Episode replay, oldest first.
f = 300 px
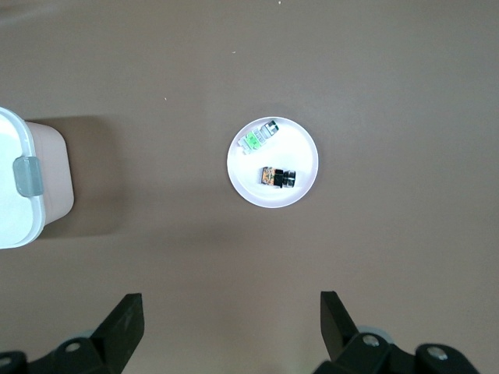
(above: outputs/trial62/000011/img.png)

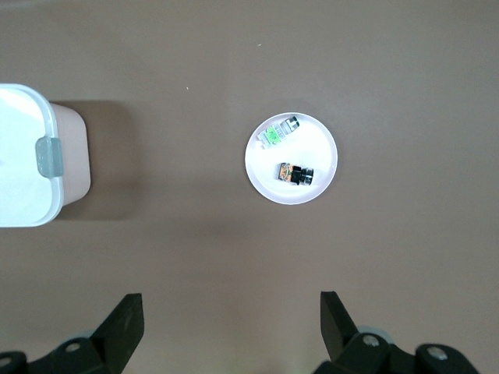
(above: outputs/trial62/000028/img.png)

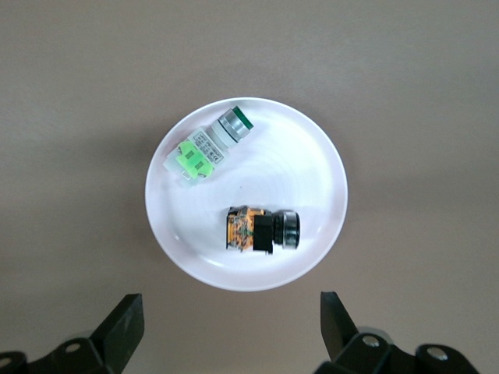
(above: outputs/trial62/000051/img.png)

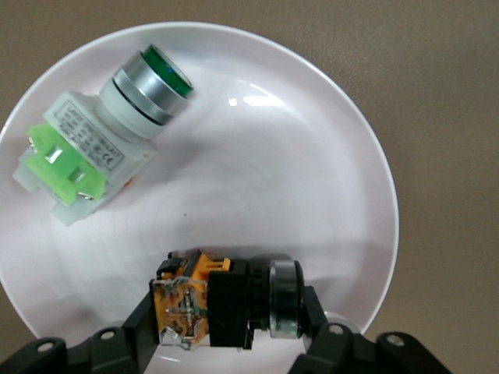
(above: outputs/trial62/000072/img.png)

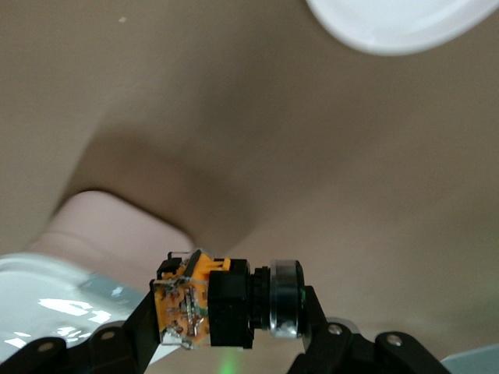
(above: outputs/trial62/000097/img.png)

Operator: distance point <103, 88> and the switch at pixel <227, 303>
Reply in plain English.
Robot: They're about 29.2 cm apart.
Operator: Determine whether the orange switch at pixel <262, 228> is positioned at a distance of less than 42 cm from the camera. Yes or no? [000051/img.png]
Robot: Yes.
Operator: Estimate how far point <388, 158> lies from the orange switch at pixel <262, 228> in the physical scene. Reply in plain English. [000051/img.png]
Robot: About 13.7 cm.
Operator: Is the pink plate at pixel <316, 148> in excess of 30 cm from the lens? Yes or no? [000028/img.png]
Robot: Yes.
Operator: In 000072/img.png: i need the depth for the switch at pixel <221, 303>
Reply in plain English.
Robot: Its depth is about 13.2 cm.
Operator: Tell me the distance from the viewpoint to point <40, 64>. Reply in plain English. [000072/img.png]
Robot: 13.5 cm.
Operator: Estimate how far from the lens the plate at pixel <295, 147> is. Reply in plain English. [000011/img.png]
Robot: It's about 61.9 cm away.
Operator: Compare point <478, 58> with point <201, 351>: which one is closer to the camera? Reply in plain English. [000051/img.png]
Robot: It looks like point <478, 58> is nearer.
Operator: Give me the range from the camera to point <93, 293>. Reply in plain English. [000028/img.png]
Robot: It's roughly 69.9 cm from the lens.
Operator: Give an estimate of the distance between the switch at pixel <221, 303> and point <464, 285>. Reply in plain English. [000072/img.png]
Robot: 12.8 cm
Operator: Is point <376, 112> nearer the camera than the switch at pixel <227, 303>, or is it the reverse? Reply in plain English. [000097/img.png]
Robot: Should be the switch at pixel <227, 303>.
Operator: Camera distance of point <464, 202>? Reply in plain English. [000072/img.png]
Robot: About 14.8 cm.
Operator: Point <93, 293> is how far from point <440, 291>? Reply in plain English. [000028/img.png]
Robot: approx 77.9 cm
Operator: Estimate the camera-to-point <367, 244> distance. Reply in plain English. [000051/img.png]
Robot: Around 31.0 cm.
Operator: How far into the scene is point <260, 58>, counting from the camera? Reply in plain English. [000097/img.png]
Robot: Estimated at 29.4 cm.
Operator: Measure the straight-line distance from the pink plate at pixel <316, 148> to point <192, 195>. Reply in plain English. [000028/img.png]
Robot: About 27.7 cm.
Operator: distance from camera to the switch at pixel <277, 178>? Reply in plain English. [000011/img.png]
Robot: I'd estimate 61.0 cm.
